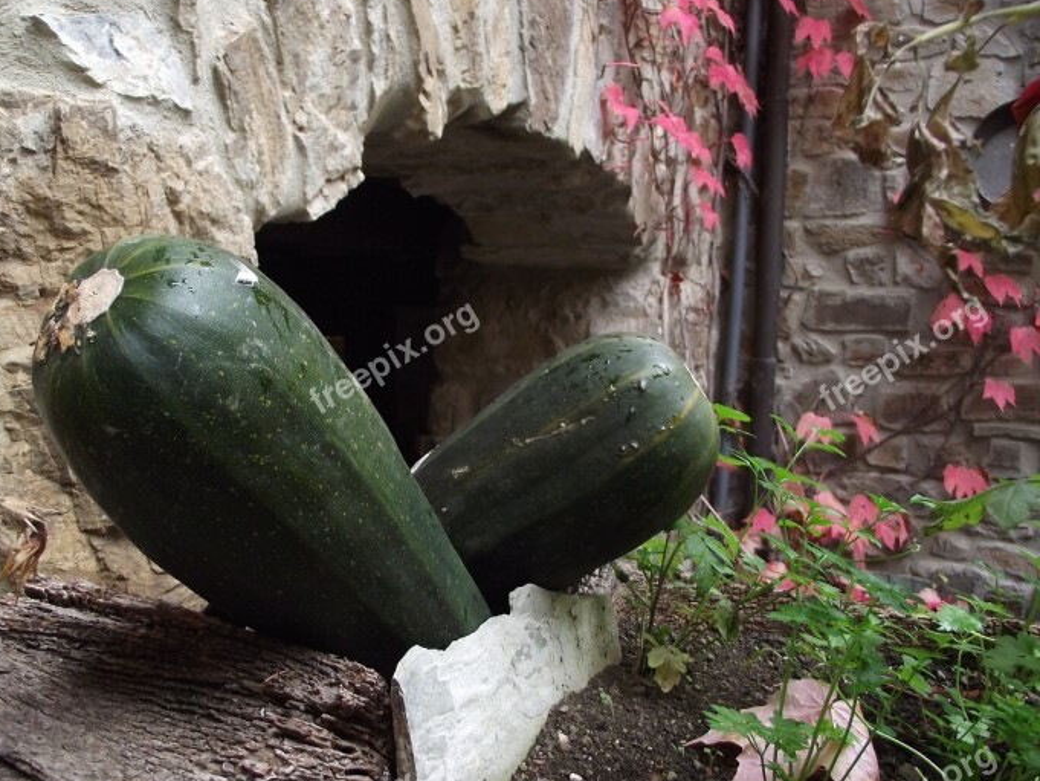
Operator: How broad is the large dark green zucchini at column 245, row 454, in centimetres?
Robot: I'd estimate 20.8 centimetres.
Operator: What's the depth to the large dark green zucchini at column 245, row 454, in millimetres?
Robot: The camera is 1234 millimetres from the large dark green zucchini at column 245, row 454.
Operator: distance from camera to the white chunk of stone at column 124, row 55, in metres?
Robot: 1.370 metres from the camera.
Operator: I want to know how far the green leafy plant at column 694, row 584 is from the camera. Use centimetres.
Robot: The depth is 164.0 centimetres.
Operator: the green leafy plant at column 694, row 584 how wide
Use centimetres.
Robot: I'd say 13.5 centimetres.
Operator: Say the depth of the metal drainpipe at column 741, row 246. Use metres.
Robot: Roughly 2.662 metres.
